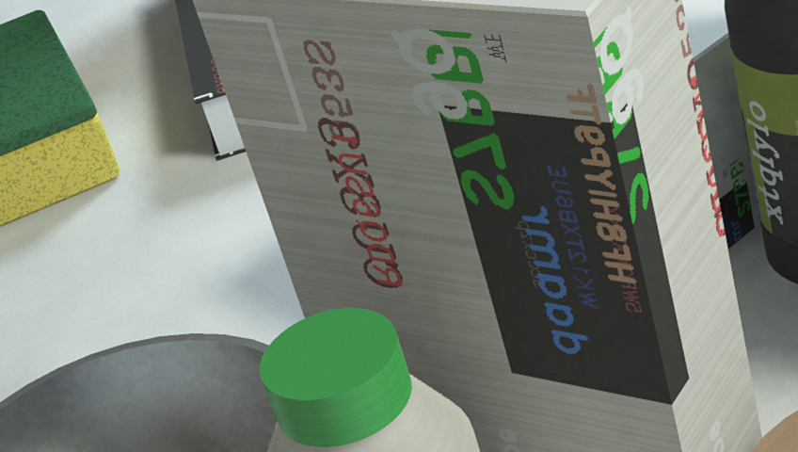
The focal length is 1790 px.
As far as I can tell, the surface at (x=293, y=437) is 0.37 metres from the camera.
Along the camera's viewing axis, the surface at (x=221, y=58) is 0.41 metres out.
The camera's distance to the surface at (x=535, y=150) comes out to 0.37 metres.
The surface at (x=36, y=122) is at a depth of 0.65 metres.
